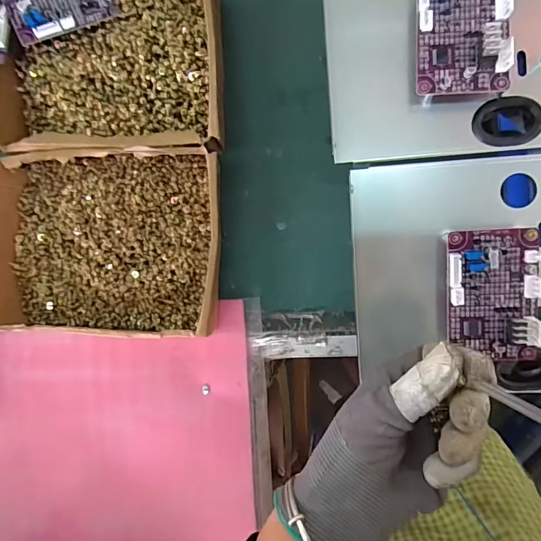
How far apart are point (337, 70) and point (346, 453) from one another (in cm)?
25.6

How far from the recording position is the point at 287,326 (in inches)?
16.40

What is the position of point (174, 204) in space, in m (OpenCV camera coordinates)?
(-0.092, -0.064, 0.400)

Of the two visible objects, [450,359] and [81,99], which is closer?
[450,359]

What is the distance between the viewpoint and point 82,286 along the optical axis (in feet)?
1.382

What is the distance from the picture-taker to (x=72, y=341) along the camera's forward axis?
451mm

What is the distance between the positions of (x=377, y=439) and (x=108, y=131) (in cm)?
35.9

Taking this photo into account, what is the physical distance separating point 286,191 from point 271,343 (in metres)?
0.154

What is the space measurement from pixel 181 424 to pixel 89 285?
0.552 ft

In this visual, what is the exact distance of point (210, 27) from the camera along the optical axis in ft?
1.194

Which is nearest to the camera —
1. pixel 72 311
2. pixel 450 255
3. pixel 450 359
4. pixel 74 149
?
pixel 450 359

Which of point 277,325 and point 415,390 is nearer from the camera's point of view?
point 415,390

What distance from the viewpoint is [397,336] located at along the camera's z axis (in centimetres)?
37.1

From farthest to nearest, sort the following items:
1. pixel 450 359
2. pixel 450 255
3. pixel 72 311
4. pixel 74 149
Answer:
pixel 72 311 → pixel 74 149 → pixel 450 255 → pixel 450 359

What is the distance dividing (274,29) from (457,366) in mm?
363

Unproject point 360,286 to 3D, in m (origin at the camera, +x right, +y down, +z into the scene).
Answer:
(0.071, 0.013, 0.319)

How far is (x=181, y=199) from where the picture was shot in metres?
0.399

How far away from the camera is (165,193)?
1.311 ft

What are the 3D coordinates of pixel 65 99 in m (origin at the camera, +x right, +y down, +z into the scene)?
(-0.197, -0.165, 0.402)

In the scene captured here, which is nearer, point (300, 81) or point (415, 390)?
point (415, 390)

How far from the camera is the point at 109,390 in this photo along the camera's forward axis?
1.461 feet

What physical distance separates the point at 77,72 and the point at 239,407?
36.1 centimetres

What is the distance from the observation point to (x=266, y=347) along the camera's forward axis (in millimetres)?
421
